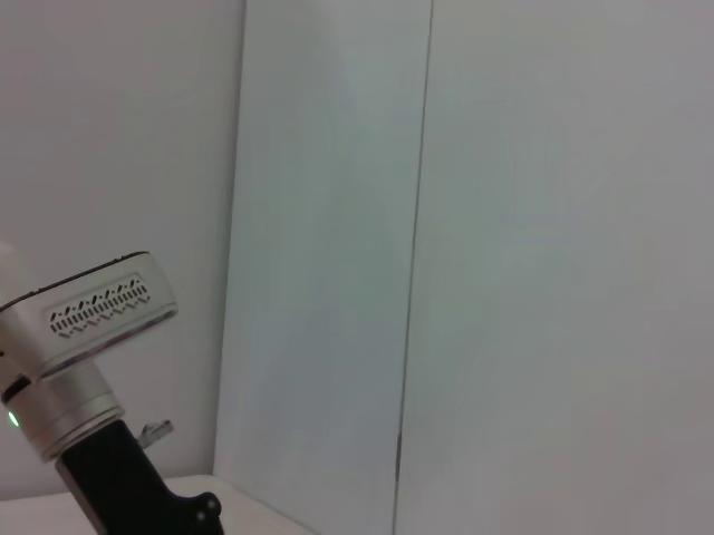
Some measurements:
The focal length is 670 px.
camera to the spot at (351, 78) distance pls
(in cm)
81.1 cm

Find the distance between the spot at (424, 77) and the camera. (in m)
0.713 m

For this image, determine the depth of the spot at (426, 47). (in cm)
70.9 cm

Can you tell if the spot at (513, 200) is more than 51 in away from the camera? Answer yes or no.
No

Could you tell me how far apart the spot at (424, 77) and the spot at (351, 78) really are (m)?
0.128 m

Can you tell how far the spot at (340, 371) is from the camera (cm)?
81.3 cm

